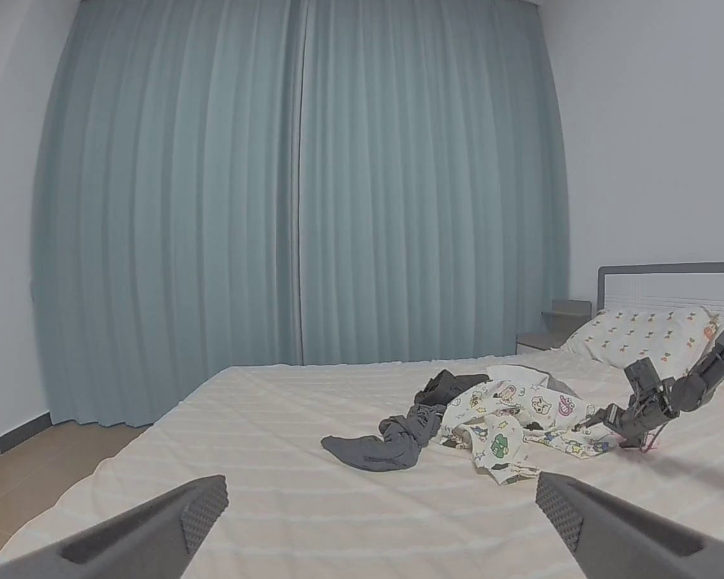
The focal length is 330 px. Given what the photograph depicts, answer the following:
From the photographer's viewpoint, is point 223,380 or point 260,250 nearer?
point 223,380

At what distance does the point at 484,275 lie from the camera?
72.66 inches

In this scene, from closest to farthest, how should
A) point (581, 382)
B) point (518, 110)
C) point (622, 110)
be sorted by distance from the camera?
1. point (581, 382)
2. point (622, 110)
3. point (518, 110)

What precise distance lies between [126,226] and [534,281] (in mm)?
2424

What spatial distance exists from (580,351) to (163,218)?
7.246 ft

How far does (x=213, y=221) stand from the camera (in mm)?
1667

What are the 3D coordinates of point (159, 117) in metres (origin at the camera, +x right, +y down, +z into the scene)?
(-1.150, -0.992, 1.618)

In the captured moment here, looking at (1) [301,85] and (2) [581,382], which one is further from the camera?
(1) [301,85]

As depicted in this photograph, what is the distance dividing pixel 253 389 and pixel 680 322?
1.69 meters

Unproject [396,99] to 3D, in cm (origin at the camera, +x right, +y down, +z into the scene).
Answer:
(18.7, -110.6, 178.0)

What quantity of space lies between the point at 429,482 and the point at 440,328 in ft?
4.38

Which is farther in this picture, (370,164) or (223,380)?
(370,164)

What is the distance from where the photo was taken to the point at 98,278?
62.74 inches

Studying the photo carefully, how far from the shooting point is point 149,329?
64.50 inches

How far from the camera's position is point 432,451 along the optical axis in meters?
0.65

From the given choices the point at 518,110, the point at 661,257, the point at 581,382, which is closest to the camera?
the point at 581,382

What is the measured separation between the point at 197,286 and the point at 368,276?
0.91 metres

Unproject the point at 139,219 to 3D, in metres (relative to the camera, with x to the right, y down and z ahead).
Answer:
(-1.219, -0.400, 1.620)

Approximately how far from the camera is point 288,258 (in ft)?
5.63

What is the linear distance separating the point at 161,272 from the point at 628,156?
2.55 meters

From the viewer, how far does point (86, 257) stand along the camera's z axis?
1581 millimetres

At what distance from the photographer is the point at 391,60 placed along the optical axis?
1775 millimetres

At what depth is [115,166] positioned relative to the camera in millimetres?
1592
